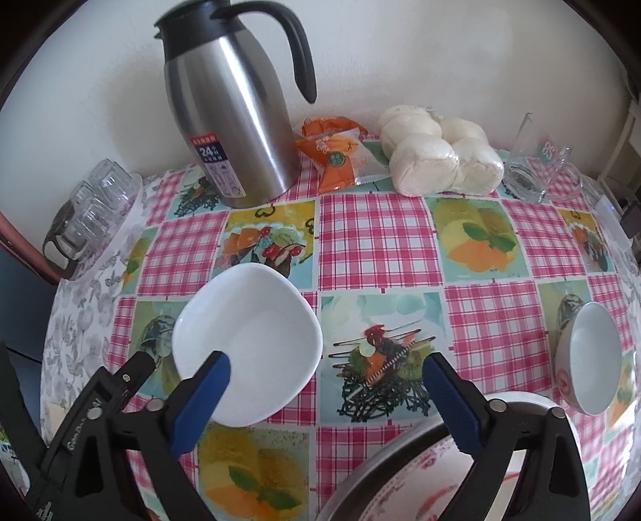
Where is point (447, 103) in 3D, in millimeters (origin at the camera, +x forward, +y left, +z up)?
(295, -207, 304)

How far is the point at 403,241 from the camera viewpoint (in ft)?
0.819

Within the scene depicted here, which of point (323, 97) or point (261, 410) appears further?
point (323, 97)

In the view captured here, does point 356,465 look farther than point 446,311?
No

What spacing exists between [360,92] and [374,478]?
0.463 m

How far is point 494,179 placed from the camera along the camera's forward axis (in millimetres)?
230

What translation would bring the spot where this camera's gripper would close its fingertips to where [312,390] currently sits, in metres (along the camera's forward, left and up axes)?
(0.071, 0.012, -0.057)

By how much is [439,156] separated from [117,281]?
47.2cm

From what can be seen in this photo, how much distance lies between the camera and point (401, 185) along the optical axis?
25.5 cm

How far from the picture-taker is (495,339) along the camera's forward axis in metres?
0.193

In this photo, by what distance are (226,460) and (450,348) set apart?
0.237m

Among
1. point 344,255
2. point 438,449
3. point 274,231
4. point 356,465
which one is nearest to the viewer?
point 438,449

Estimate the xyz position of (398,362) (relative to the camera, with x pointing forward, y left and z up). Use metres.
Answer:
(0.202, -0.064, -0.069)

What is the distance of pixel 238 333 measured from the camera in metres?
0.226

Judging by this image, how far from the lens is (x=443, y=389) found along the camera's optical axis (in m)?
0.084

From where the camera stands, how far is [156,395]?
0.682 ft

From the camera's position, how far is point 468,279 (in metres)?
0.223

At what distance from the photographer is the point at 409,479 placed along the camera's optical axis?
12.3cm

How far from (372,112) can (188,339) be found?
0.413 meters

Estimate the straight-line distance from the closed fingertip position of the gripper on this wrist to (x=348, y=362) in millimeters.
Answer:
87

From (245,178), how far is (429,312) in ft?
0.813

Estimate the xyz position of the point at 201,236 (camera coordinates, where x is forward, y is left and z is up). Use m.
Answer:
(0.292, 0.162, 0.061)

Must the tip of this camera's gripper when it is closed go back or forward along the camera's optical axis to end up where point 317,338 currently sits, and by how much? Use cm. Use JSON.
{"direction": "forward", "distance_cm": 2.5}

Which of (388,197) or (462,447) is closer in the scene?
(462,447)

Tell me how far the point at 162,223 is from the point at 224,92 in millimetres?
237

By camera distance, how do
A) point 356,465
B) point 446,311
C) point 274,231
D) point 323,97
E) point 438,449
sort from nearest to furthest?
point 438,449 → point 356,465 → point 446,311 → point 274,231 → point 323,97

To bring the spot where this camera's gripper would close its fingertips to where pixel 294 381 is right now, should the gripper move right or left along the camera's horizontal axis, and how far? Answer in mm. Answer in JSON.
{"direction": "left", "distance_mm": 21}
